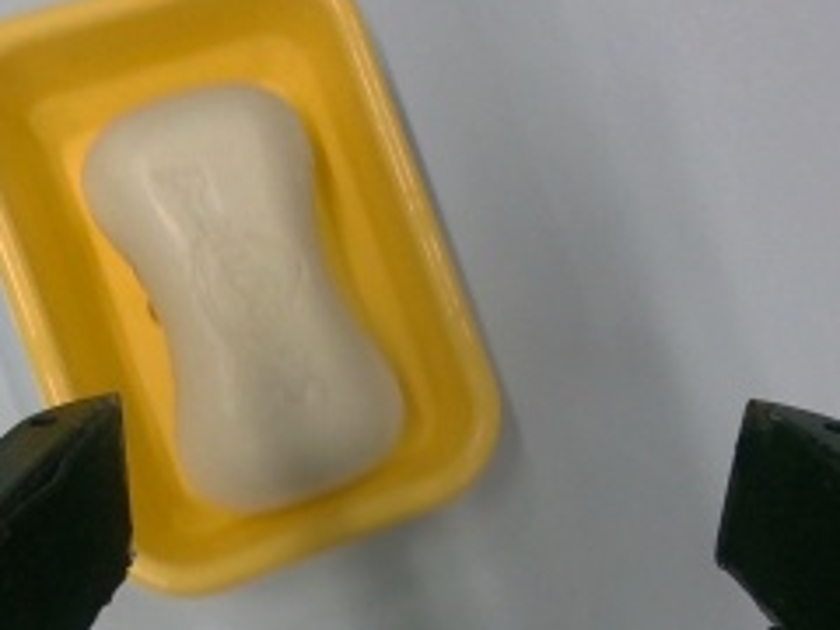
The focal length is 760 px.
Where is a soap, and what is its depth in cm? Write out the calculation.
Location: (197, 169)
Edges: (174, 100), (313, 496)
Span in pixels = √((313 - 174)² + (496 - 100)²) = 420 px
Actual span ≈ 8.8 cm
Depth = focal length · actual span / span in pixels = 760 · 8.8 / 420 = 15.9 cm
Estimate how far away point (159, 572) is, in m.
0.158
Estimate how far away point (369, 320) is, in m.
0.190
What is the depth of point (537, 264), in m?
0.210
